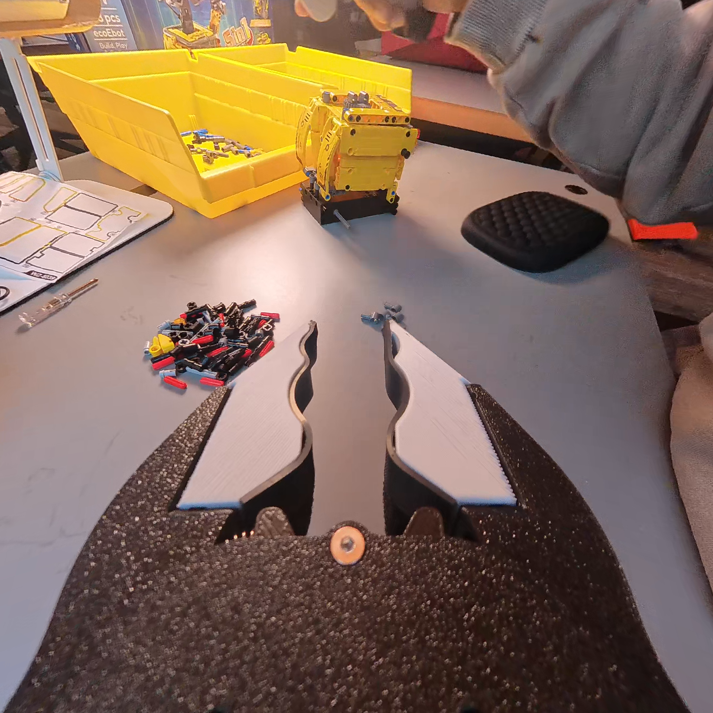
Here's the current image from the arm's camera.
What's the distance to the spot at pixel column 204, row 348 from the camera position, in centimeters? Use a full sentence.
The depth of the spot at pixel column 204, row 348 is 22 centimeters.

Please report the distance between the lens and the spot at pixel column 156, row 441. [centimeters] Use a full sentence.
The spot at pixel column 156, row 441 sits 18 centimeters from the camera.

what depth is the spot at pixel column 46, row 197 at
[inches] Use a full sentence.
The spot at pixel column 46, row 197 lies at roughly 12 inches from the camera.

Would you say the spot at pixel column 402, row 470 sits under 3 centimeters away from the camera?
no

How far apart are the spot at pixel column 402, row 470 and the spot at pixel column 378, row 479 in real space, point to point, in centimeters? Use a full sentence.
The estimated distance from the spot at pixel column 378, row 479 to the spot at pixel column 402, row 470 is 12 centimeters.

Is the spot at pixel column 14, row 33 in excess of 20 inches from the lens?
no

